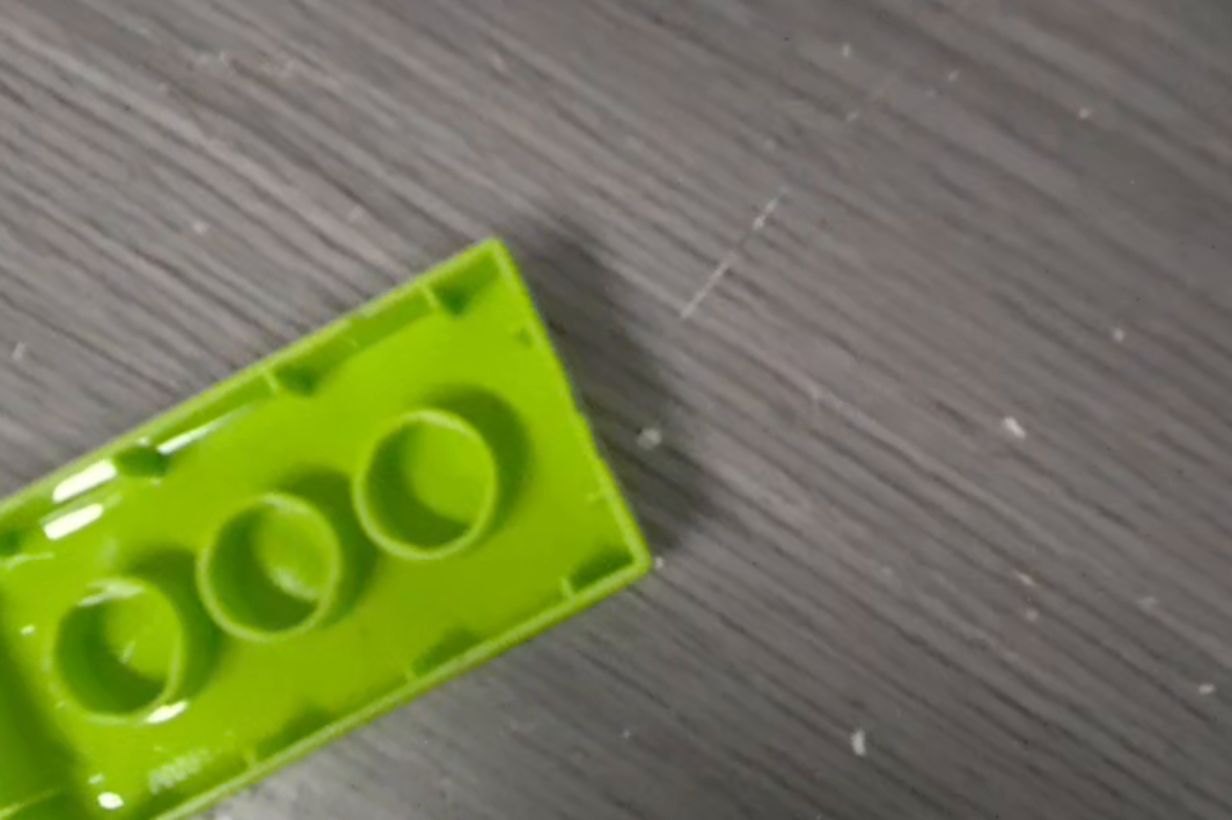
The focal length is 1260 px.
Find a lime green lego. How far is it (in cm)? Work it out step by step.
Position in the image: (352, 519)
Endpoints: (180, 406), (349, 727)
Apparent size = sqrt((349 - 180)^2 + (727 - 406)^2) = 363 px
Actual size: about 3.2 cm
Depth = focal length * actual size / apparent size = 1260 * 3.2 / 363 = 11.1 cm
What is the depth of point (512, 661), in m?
0.127
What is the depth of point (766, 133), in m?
0.128
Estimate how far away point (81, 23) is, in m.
0.128
